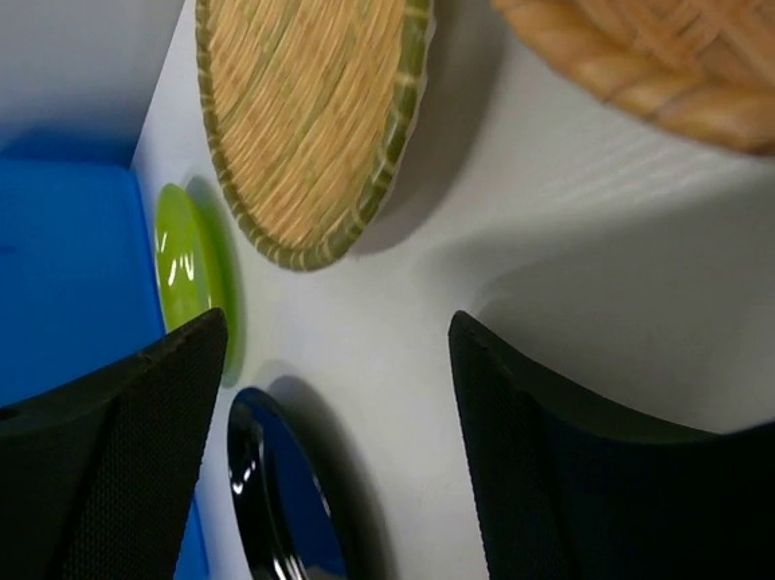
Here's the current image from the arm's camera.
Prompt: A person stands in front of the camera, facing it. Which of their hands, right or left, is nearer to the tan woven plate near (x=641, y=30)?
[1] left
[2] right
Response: [1] left

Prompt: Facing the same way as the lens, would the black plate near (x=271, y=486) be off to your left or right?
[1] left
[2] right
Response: [1] left

